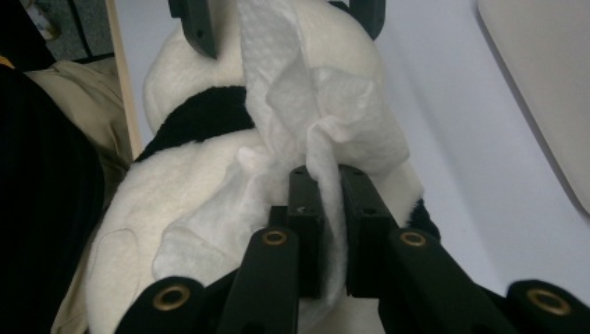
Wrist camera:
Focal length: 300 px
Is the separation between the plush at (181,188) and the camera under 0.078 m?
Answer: No.
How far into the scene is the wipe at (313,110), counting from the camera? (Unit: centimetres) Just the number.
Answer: 11.4
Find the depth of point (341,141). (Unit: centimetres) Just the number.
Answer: 10.8
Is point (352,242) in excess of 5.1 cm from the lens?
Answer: Yes.
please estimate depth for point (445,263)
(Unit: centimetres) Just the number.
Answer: 6.2
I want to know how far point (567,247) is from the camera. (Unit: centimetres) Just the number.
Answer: 22.0
